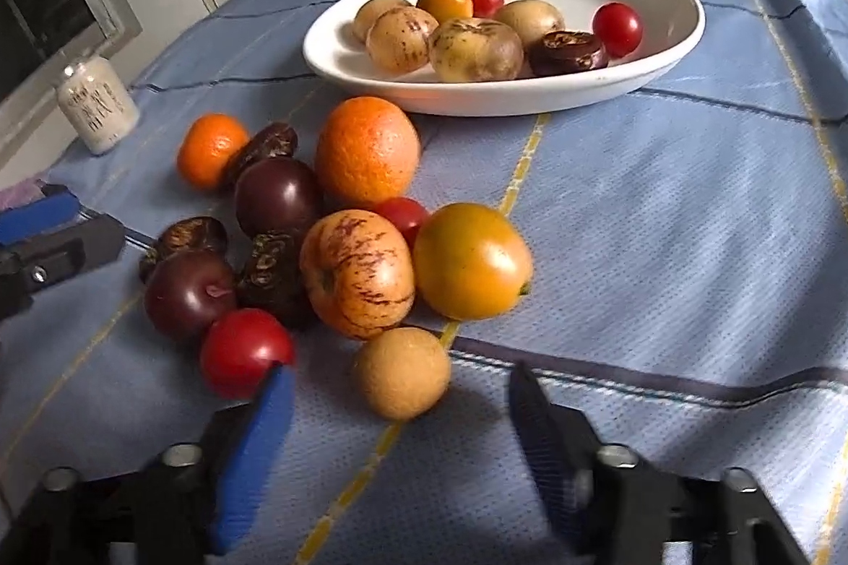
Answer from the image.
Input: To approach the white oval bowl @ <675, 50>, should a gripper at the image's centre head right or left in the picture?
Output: right
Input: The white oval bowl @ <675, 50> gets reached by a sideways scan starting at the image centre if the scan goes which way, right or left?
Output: right
